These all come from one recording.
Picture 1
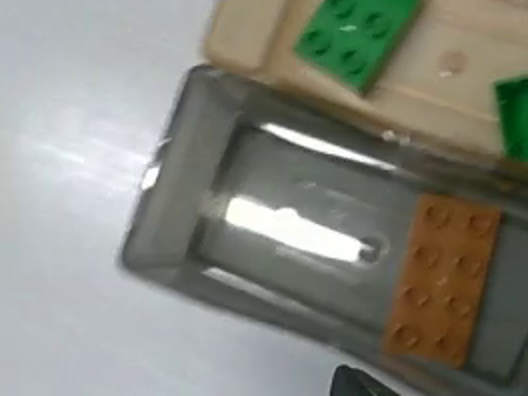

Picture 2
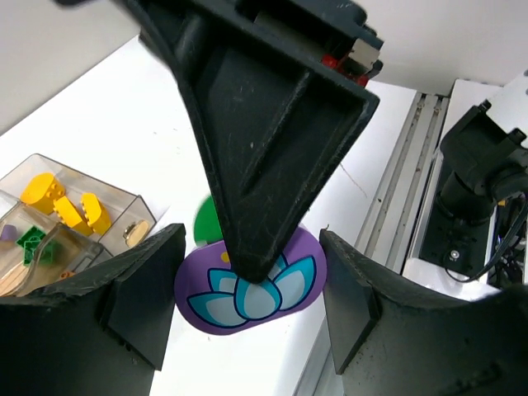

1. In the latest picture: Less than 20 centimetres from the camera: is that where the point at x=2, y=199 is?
no
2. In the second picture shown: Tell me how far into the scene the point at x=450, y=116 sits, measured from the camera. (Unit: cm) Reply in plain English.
The camera is 54.6 centimetres from the point at x=450, y=116.
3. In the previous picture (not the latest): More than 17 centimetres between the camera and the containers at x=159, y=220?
yes
